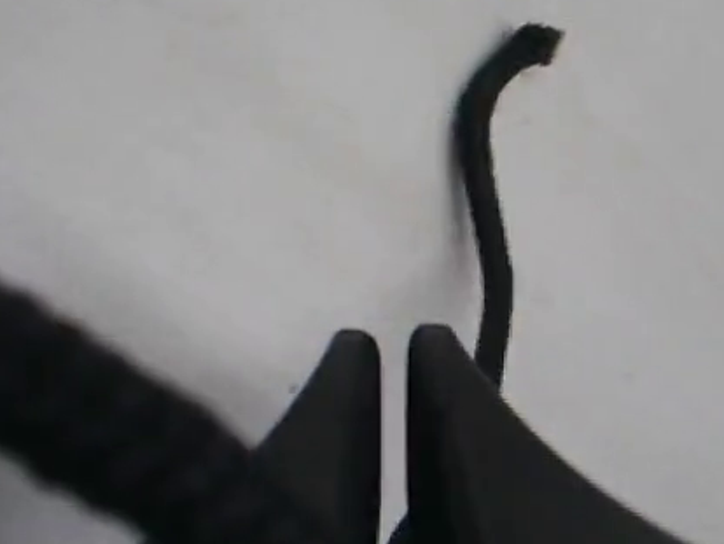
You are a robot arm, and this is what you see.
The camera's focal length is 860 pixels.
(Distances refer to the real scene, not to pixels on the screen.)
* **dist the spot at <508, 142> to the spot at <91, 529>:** 14.4 centimeters
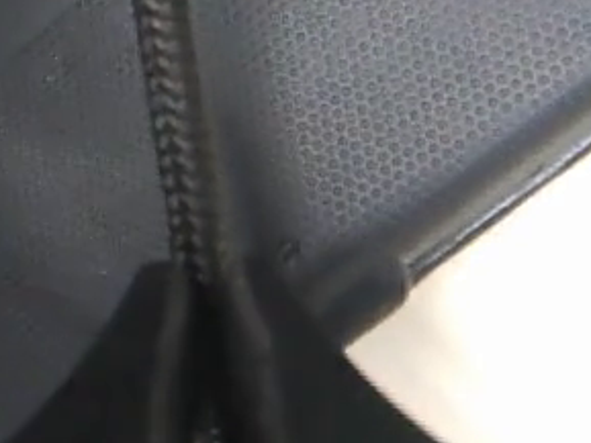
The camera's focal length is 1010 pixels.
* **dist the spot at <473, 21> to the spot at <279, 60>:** 2.9 centimeters
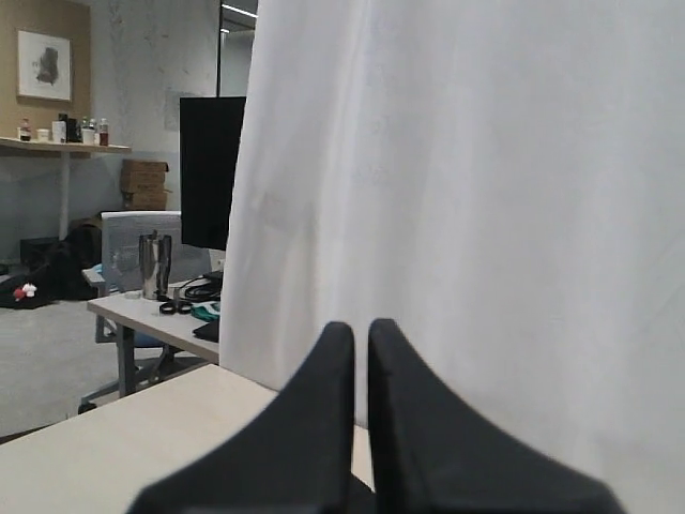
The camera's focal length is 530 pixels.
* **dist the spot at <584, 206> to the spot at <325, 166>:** 38.8 centimeters
